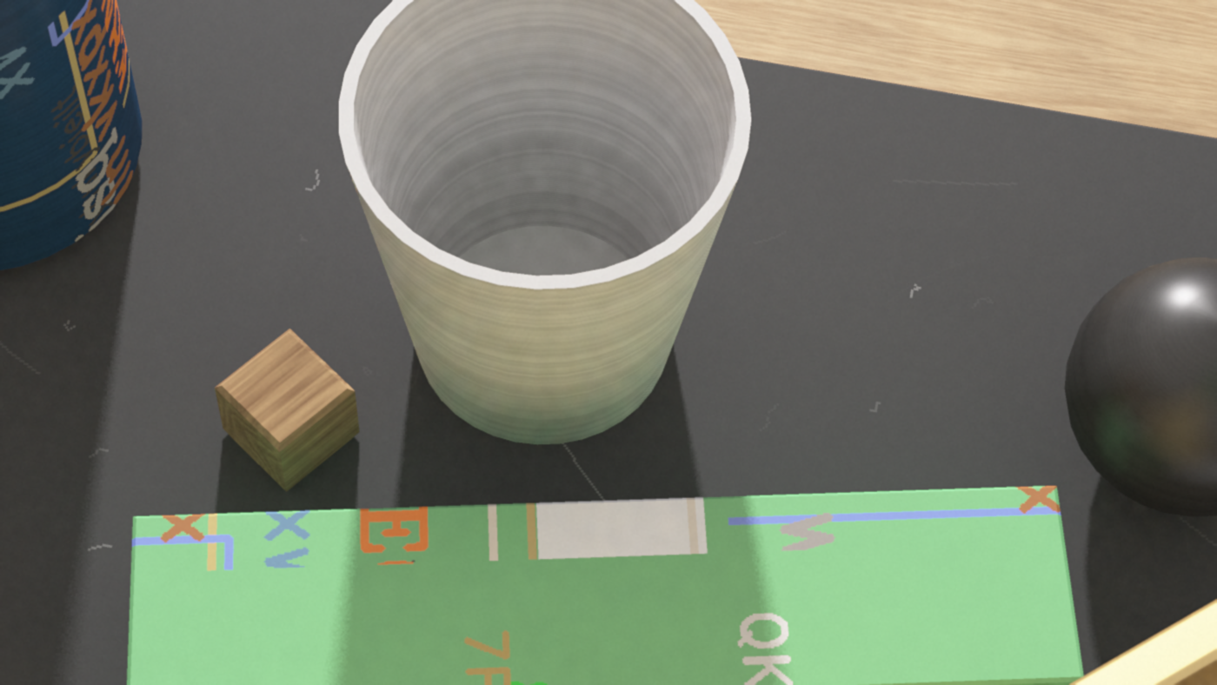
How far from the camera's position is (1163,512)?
24.30 inches

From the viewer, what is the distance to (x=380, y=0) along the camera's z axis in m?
0.697

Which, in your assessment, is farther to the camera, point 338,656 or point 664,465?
point 664,465

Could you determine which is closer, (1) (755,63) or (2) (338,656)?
(2) (338,656)

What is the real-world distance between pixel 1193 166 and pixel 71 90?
267 mm

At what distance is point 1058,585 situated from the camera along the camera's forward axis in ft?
1.917

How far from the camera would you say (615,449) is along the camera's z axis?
637mm

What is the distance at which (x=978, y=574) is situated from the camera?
1.920 feet

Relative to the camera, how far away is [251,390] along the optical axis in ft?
2.027

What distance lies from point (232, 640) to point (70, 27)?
0.442ft

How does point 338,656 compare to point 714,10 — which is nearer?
point 338,656

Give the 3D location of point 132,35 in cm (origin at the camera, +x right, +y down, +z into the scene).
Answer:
(-11.7, -7.5, 69.0)

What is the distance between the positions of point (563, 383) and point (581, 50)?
0.073 metres

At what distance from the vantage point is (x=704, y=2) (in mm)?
1701

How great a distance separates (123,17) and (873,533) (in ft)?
0.773

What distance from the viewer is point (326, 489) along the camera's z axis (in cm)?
63.1

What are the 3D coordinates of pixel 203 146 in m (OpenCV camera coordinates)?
(-0.097, -0.047, 0.675)
